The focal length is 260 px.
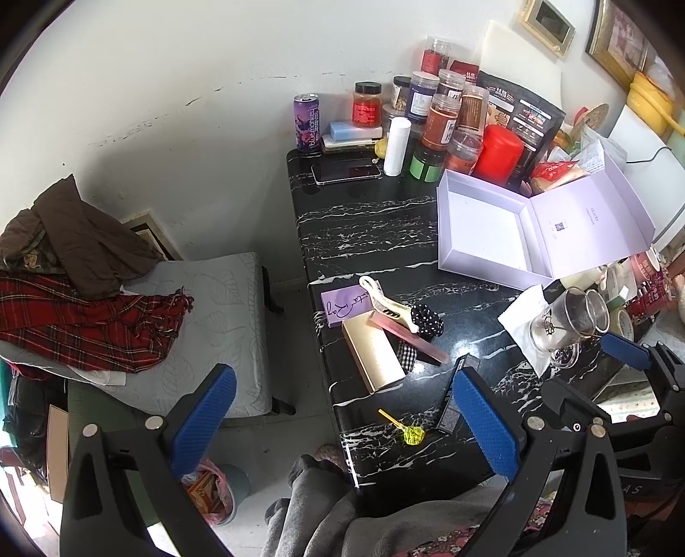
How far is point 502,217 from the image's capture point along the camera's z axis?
1.612ft

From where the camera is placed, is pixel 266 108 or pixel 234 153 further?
pixel 234 153

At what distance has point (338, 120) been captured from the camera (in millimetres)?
547

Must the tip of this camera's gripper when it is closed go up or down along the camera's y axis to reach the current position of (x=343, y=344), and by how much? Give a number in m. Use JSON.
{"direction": "down", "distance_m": 0.042}

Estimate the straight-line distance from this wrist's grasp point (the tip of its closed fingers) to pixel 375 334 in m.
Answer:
0.204

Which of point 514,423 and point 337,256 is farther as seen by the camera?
point 337,256

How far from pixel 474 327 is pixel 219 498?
0.948 meters

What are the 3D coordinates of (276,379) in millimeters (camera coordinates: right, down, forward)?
(-269, 372, 1024)

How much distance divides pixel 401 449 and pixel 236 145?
0.700 m

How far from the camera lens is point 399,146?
18.29 inches

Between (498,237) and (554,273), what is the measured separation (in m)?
0.143

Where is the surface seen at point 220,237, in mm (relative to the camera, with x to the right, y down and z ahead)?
(-404, -174, 801)

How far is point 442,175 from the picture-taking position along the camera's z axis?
0.530 m

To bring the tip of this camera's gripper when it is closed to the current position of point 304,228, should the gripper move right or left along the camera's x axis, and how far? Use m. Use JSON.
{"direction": "left", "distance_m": 0.065}

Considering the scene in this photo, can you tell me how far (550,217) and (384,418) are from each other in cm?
49.8

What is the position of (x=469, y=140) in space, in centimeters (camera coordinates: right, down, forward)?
(26.6, -31.1, 43.8)

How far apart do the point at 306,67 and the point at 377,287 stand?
0.489 meters

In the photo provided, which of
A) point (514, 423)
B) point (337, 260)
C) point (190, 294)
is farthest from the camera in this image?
point (190, 294)

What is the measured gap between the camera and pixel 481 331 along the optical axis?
0.373m

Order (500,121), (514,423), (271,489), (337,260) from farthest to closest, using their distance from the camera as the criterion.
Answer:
(271,489) > (500,121) > (337,260) > (514,423)

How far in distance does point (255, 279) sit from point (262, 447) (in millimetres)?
687

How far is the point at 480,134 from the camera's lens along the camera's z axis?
1.380 feet

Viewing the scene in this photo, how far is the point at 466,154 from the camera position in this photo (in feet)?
1.515

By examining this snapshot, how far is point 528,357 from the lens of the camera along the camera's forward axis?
34.9 cm

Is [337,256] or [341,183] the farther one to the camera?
[341,183]

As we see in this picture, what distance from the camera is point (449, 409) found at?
0.984 feet

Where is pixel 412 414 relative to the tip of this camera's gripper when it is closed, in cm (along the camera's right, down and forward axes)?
(9.5, 13.3, 18.4)
